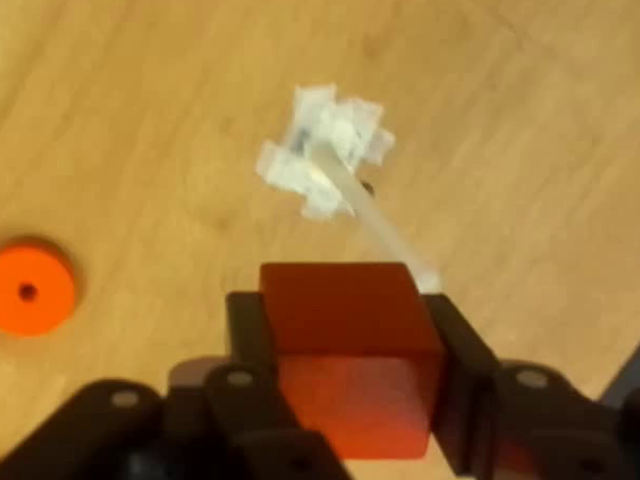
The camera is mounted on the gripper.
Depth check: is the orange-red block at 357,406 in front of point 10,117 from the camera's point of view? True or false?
True.
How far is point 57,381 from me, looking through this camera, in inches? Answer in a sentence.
From where the picture was taken, point 57,381 is about 12.0 inches away.
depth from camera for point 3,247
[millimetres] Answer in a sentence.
Measured from the camera, point 3,247 is 278 millimetres away.
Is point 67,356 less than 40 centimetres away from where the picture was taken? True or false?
True.
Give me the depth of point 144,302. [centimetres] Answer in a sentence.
Measured from the camera, point 144,302 is 30.2 centimetres away.
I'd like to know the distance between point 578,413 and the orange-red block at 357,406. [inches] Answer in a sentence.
In the real scene, point 578,413 and the orange-red block at 357,406 are separated by 1.5 inches, point to point.
